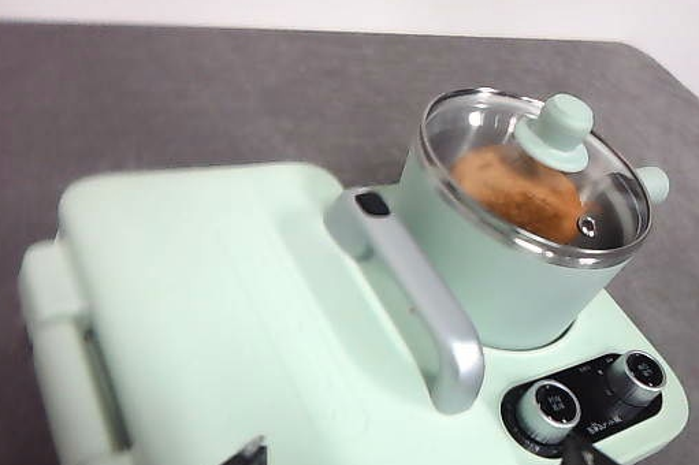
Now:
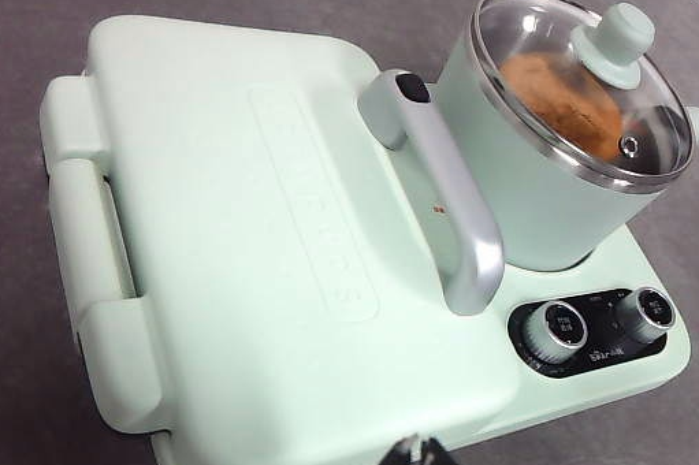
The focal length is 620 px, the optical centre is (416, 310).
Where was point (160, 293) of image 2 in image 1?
[149, 443]
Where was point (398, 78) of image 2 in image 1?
[358, 198]
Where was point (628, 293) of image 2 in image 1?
[616, 357]
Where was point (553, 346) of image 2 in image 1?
[548, 427]
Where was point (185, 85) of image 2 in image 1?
[156, 233]
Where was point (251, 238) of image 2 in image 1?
[233, 373]
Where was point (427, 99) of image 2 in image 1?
[387, 212]
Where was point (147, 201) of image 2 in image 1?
[128, 354]
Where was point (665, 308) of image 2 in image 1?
[655, 368]
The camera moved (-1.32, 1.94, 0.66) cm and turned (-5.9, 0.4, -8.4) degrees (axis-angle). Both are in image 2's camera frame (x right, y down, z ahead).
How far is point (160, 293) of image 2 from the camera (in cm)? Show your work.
Same point in image 1: (149, 443)
Lens distortion: small
With the camera's turn undone = (149, 443) rotated by (5.9, -0.4, 8.4) degrees = (136, 338)
Parallax in y = 338 - 293 = 45 px
Pixels from centre = 338 - 310 = 28 px
Depth = (focal length * move down - pixels from centre * move ahead) / parallax = (620 * 1.94 - 28 * 0.66) / 45 = (1202.8 - 18.48) / 45 = 1184.32 / 45 = 26.3 cm
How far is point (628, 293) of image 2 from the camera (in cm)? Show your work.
Same point in image 1: (616, 357)
Lens distortion: small
With the camera's turn undone = (616, 357) rotated by (5.9, -0.4, 8.4) degrees = (606, 321)
Parallax in y = 321 - 293 = 28 px
Pixels from centre = 321 - 310 = 11 px
Depth = (focal length * move down - pixels from centre * move ahead) / parallax = (620 * 1.94 - 11 * 0.66) / 28 = (1202.8 - 7.26) / 28 = 1195.54 / 28 = 42.7 cm
